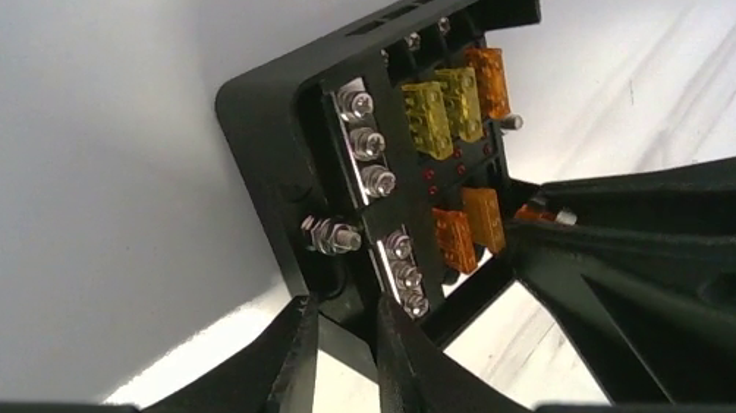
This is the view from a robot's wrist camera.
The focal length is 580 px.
Measured sideways from the fingers, the position of the small orange fuse at <481, 201> is 1.8 in right.
The fingertips would come level with the small orange fuse at <481, 201> after a forward move of 1.2 in.
